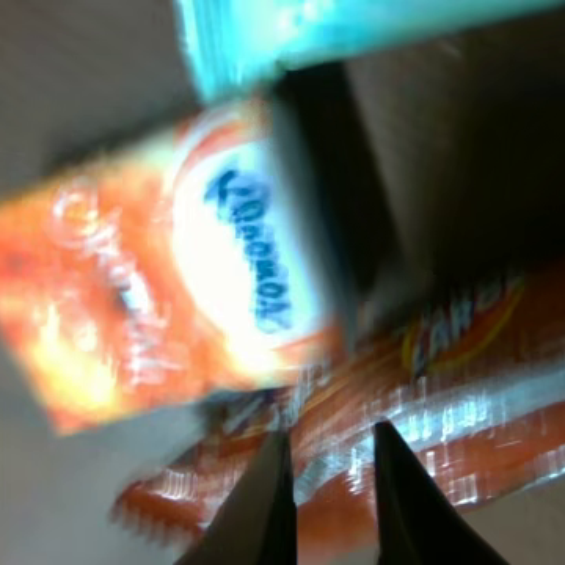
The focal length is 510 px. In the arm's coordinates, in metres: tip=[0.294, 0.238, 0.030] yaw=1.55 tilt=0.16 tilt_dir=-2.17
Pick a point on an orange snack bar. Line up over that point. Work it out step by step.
Orange snack bar: at (151, 280)
Going straight down, the gripper lands at: (340, 362)
Error right in the picture: about -0.039 m
Error up in the picture: about 0.028 m
Picture right, in the arm's axes = (cos(yaw), sin(yaw)) = (cos(1.55), sin(1.55)) = (0.021, 1.000)
Picture up, in the arm's axes = (-sin(yaw), cos(yaw)) = (-1.000, 0.021)
Move = error right * picture right + error up * picture up = -0.039 * (0.021, 1.000) + 0.028 * (-1.000, 0.021) = (-0.029, -0.038) m
Goal = tip + move = (0.294, 0.238) + (-0.029, -0.038) = (0.265, 0.200) m
Distance to move = sqrt((-0.029)^2 + (-0.038)^2) = 0.048 m
Lined up before the move (within 0.02 m)? 0.048 >= 0.02, so no
